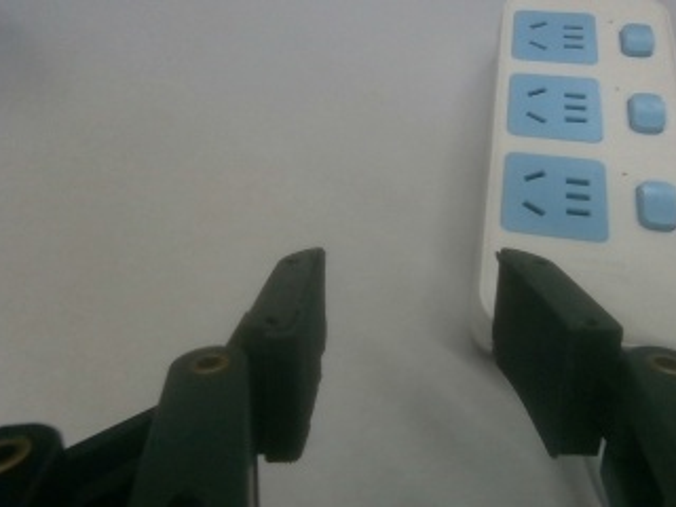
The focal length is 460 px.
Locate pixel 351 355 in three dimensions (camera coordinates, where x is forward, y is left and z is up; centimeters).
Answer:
(16.4, -0.5, -3.7)

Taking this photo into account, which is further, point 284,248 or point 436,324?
point 284,248

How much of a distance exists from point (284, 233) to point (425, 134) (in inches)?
3.13

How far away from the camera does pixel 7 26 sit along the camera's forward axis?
0.290 meters

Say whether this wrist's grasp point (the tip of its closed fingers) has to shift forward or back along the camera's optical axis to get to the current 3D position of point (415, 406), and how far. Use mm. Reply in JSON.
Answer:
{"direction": "forward", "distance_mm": 41}

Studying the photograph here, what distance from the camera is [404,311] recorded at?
169 millimetres

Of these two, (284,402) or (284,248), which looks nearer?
(284,402)

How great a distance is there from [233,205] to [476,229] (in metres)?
0.104

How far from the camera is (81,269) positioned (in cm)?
19.7

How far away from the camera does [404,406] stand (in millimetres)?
152

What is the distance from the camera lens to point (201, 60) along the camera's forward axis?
253 millimetres

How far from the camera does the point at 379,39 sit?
0.245 metres

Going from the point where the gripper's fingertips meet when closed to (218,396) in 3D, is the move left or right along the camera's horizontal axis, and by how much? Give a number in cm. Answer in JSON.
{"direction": "left", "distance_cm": 3.4}

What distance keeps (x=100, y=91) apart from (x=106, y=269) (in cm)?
11.1

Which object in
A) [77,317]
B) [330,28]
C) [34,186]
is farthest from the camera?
[330,28]

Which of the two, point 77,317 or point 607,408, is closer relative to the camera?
point 607,408

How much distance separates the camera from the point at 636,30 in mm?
182

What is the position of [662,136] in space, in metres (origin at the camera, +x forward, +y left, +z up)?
(0.157, -0.117, 0.042)

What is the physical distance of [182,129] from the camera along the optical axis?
0.751 feet

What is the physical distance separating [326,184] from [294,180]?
15 mm

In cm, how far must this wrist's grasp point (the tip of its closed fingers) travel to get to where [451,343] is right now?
5.9

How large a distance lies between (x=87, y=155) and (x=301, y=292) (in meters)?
0.192

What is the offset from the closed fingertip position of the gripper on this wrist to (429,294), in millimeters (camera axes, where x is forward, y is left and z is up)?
(59, -18, -7)

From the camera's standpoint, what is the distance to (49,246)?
0.205 metres

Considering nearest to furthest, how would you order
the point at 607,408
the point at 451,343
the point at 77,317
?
the point at 607,408 → the point at 451,343 → the point at 77,317

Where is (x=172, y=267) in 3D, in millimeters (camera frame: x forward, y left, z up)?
(191, 67, -6)
